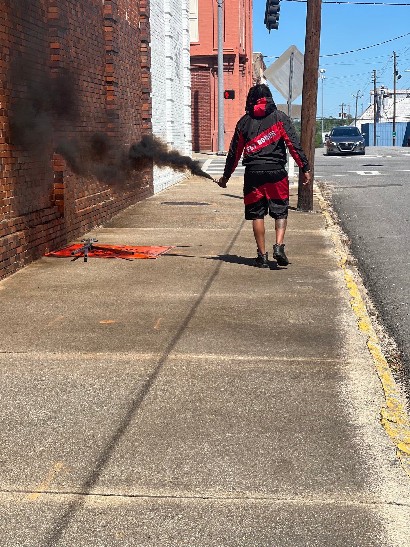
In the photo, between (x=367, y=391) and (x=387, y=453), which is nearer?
(x=387, y=453)

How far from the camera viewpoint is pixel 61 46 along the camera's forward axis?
8.28 meters

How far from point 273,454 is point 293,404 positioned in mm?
613

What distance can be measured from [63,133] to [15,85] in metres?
1.50

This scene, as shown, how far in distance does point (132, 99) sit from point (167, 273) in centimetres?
654

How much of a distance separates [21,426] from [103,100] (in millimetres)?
8023

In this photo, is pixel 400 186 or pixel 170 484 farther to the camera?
pixel 400 186

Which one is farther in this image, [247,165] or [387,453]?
[247,165]

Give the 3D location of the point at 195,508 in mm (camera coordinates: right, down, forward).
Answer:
(-40, 1013, 2807)

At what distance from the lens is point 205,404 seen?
3.82 m

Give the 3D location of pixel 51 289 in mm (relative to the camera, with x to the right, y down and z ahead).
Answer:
(-1539, 156, 6512)

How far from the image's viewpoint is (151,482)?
3.01 meters

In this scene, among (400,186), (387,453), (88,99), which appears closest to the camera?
(387,453)

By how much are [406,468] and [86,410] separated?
177cm

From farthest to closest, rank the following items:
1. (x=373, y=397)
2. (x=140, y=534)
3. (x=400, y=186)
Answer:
1. (x=400, y=186)
2. (x=373, y=397)
3. (x=140, y=534)

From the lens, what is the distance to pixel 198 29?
34.9 metres

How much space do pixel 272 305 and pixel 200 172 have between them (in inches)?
135

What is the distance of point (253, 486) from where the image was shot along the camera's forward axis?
2.96m

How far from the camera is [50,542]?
8.48ft

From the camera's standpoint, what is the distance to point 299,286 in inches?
260

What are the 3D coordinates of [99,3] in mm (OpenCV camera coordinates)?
(-1669, -4271, 10289)

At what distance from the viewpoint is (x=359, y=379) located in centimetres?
418

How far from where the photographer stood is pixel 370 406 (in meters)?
3.80
